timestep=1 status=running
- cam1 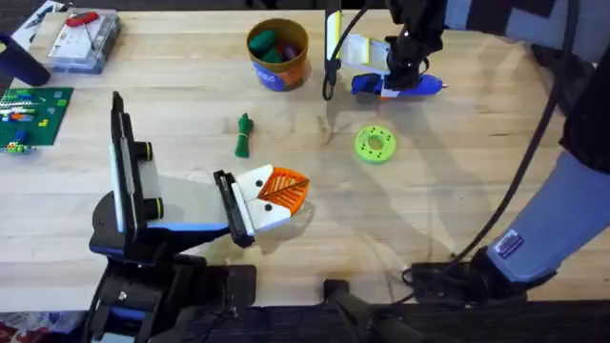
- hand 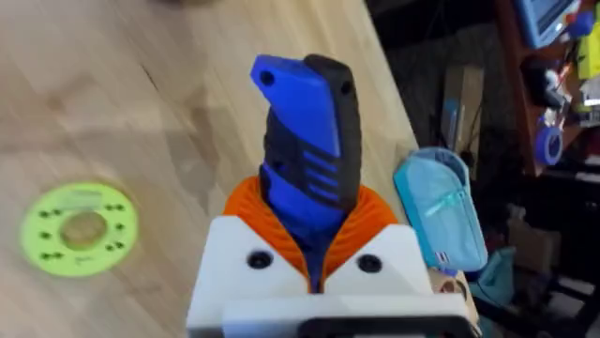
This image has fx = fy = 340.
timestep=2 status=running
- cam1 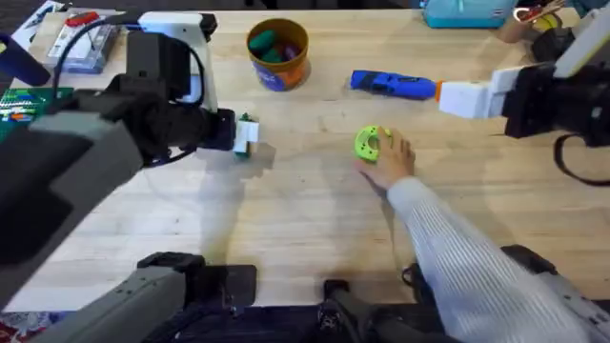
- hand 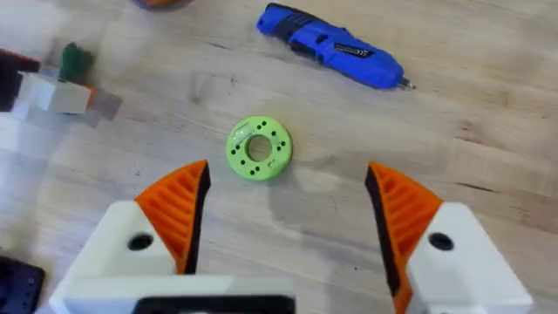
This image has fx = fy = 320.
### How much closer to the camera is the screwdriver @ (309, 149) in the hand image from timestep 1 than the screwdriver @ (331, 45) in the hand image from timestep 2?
0.242 m

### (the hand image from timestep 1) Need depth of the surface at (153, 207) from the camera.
Approx. 0.371 m

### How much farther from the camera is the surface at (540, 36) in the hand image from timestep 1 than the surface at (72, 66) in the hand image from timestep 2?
0.383 m

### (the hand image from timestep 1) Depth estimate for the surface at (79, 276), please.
Approx. 0.341 m

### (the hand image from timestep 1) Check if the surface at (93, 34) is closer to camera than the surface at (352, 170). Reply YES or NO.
NO

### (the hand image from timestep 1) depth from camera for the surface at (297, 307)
Approx. 0.106 m

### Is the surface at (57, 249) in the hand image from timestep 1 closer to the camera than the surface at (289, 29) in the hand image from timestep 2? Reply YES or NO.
YES

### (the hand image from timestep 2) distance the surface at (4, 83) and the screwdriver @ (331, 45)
Approx. 0.387 m

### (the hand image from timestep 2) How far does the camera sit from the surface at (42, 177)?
Approx. 0.482 m

